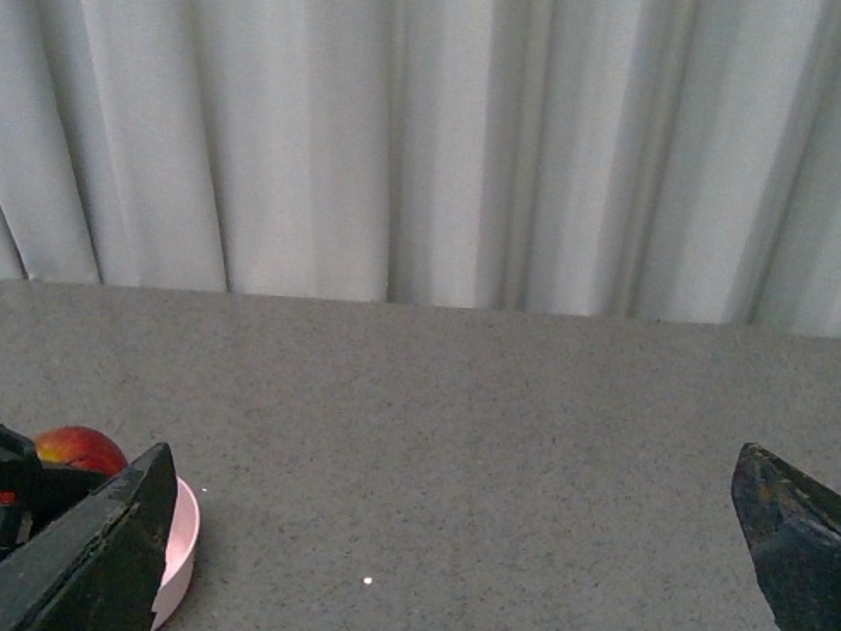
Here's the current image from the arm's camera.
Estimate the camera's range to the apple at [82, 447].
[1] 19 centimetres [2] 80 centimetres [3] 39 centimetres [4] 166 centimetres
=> 3
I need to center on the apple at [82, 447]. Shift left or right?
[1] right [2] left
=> 2
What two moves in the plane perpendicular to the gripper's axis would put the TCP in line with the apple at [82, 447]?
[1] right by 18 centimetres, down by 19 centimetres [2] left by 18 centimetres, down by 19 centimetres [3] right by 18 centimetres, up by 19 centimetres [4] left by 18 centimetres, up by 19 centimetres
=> 2
